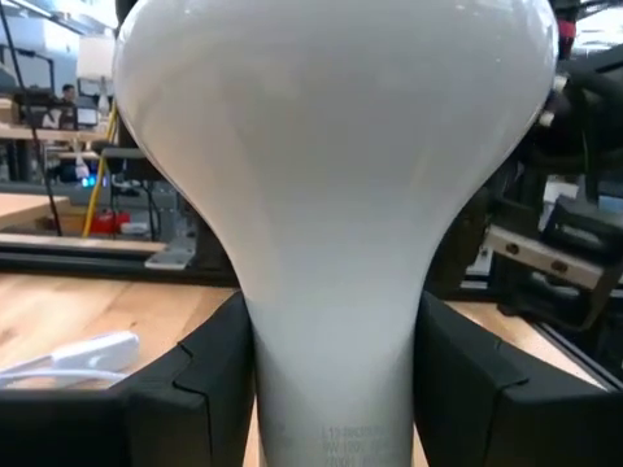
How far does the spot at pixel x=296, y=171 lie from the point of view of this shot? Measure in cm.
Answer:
7.2 cm
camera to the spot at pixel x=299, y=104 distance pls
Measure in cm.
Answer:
6.5 cm
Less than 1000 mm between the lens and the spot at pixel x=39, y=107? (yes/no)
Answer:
no
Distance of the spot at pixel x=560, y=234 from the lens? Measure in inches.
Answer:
8.0 in
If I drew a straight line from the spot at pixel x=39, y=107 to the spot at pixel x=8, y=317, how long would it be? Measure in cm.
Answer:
222.4 cm
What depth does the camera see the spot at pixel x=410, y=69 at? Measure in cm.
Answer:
6.4 cm
